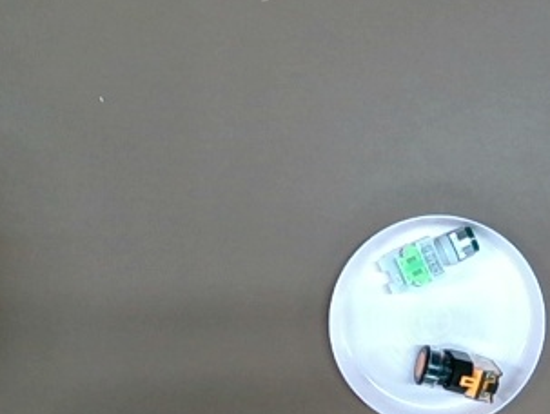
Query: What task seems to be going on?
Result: It may be picking or placing small parts on a plate, though no action is visible.
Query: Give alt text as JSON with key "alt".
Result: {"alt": "Two small switch-like electrical parts on a round white plate, on a plain grey-brown surface"}
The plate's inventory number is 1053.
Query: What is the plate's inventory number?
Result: 1053
Query: is the switch at (454, 373) behind the point at (53, 158) depth-wise
Result: no
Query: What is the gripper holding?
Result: No gripper can be seen, and nothing in view is being held.
Query: How far does the camera sit from the point at (131, 218)? Reply in plain English.
Result: The camera's distance to the point at (131, 218) comes out to 639 mm.
Query: What distance is the point at (235, 24) from the camera at? Reply in plain English.
Result: The estimated depth of the point at (235, 24) from the camera is 627 mm.
Query: Work out how far the point at (500, 137) is from the camera's viewpoint. Reply in plain English.
Result: The point at (500, 137) sits 593 mm from the camera.
